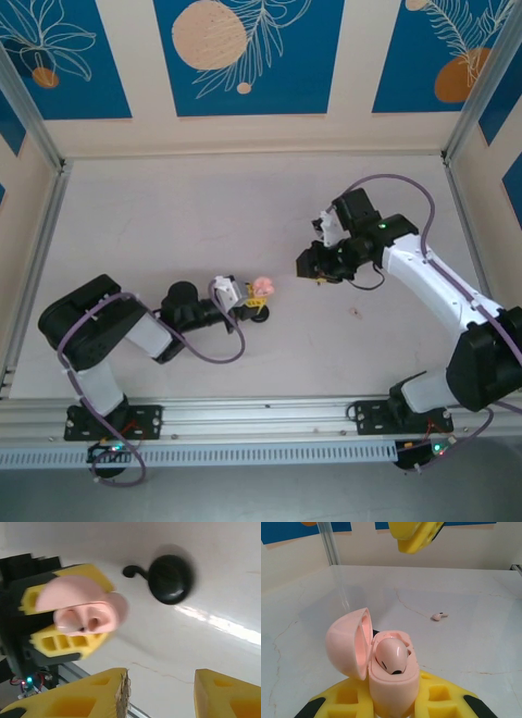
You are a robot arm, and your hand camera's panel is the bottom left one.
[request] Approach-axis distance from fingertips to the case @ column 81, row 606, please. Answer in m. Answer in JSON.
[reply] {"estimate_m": 0.066}
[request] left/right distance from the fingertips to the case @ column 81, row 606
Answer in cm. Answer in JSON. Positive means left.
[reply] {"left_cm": 4.8}
